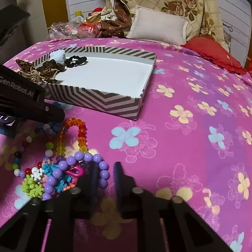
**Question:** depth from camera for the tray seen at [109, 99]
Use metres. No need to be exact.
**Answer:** About 0.16 metres.

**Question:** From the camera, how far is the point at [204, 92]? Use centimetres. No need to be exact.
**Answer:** About 25 centimetres.

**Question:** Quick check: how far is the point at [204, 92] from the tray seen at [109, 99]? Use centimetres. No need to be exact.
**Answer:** Somewhere around 23 centimetres.

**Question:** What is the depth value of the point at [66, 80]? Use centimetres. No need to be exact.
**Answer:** The camera is 25 centimetres from the point at [66, 80].

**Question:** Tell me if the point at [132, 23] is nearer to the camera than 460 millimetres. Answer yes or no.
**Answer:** no

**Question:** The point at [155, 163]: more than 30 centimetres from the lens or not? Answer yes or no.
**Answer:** no

